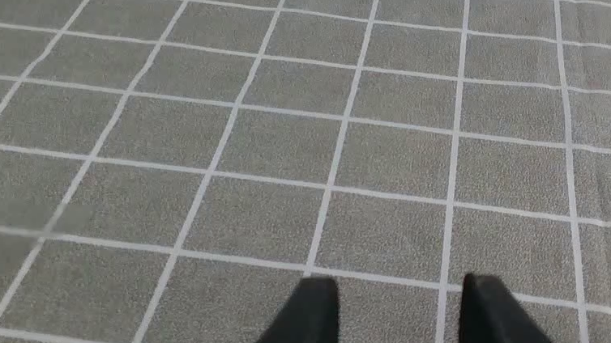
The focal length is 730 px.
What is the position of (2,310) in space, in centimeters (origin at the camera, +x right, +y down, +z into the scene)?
(-10.0, 4.6, 25.8)

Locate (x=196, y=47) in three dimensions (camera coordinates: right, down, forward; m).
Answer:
(-0.052, -0.060, 0.357)

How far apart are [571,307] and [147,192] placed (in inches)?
6.48

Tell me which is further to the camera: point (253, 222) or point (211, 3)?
point (211, 3)

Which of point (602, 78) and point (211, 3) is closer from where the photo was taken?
point (602, 78)

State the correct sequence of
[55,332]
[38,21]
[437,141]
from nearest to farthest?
[55,332] < [437,141] < [38,21]

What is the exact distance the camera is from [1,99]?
33.2cm

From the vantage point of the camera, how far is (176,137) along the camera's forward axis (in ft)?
1.03

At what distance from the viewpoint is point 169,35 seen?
365mm

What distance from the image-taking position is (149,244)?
275 millimetres

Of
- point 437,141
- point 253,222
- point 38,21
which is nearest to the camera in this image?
point 253,222

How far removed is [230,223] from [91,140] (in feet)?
0.25

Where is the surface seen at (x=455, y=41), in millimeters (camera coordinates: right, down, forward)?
(75, -65, 359)

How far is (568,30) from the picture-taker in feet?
1.20

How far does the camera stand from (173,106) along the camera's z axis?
32.8cm

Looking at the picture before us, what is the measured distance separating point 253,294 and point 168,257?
3.5cm

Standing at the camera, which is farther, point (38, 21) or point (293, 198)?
point (38, 21)

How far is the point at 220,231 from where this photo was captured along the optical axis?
0.28m

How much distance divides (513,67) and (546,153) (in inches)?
2.33

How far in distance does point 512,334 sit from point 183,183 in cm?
21.6

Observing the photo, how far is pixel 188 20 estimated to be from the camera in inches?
14.69

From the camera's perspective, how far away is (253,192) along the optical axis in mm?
292

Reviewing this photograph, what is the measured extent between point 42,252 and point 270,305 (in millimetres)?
85
